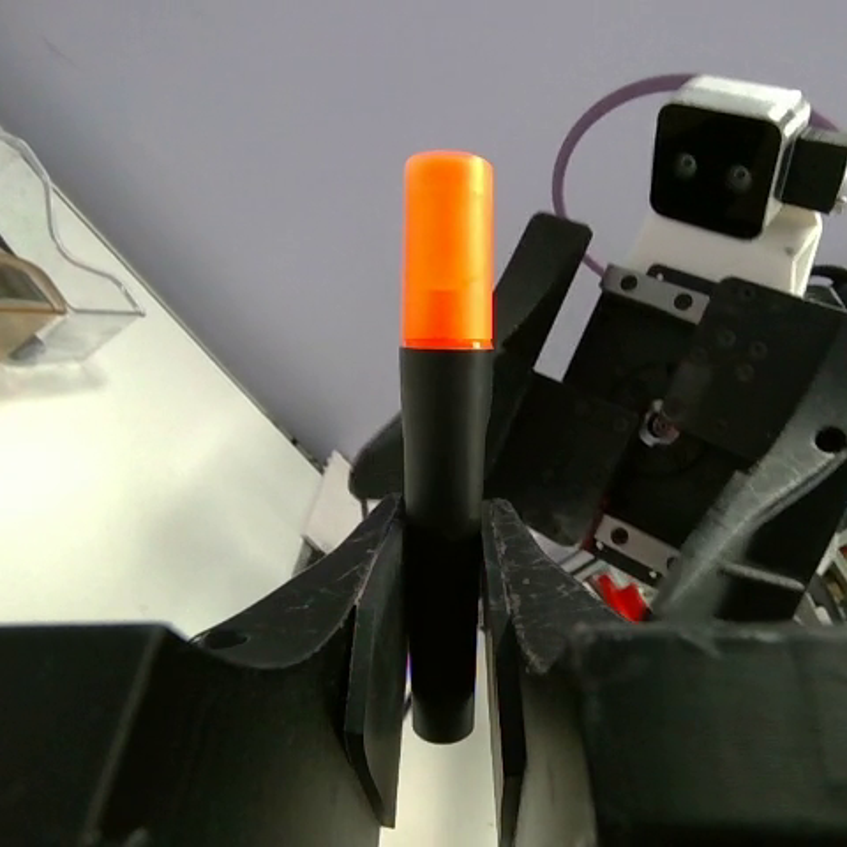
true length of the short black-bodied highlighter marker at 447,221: 0.102 metres.
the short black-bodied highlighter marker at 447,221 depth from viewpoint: 0.112 metres.
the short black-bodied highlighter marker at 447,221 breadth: 0.014 metres.
